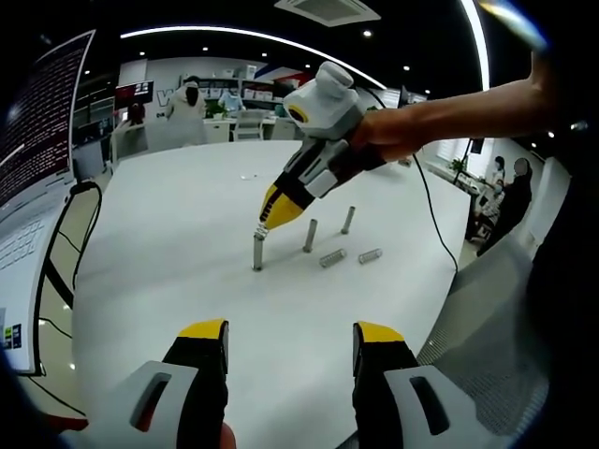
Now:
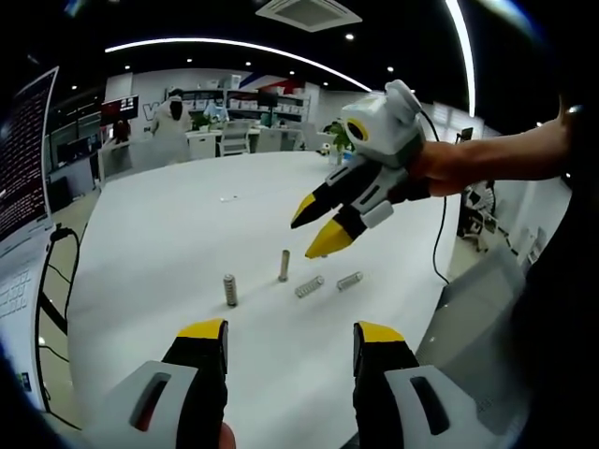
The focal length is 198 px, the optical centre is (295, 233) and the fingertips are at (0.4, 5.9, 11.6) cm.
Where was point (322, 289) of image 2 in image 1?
[344, 262]
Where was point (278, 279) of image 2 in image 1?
[303, 249]
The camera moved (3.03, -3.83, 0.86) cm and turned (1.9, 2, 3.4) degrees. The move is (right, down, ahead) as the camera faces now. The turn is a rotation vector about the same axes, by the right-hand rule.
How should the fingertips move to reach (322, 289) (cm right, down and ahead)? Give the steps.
Match in image 1: (344, 262)
Lens distortion: too large to triangulate
Estimated depth ≈ 31.2 cm
Right of the camera ≈ 4.3 cm
Down from the camera ≈ 9.2 cm
From the fingertips = (right, down, depth) - fingertips = (4.3, 9.2, 31.2) - (0.4, 5.9, 11.6) = (3.9, 3.3, 19.6) cm
Between the fingers? no
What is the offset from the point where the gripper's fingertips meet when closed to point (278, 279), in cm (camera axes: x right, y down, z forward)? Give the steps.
Match in image 1: (303, 249)
Lens distortion: small
Without the rotation = (303, 249) rotated by (-1.9, -2, -3.4) degrees = (297, 255)
Disparity in y = 255 - 279 = -24 px
Pixels from centre = 255 - 233 = 22 px
Depth = (focal length × move down - pixels from centre × move ahead) / disparity = (198 × (-3.83) - 22 × 0.86) / (-24) = (-758.34 - 18.92) / (-24) = -777.26 / (-24) = 32.4 cm
Right of the camera ≈ -2.8 cm
Down from the camera ≈ 7.7 cm
From the fingertips = (right, down, depth) - fingertips = (-2.8, 7.7, 32.4) - (0.4, 5.9, 11.6) = (-3.2, 1.8, 20.8) cm
Between the fingers? no
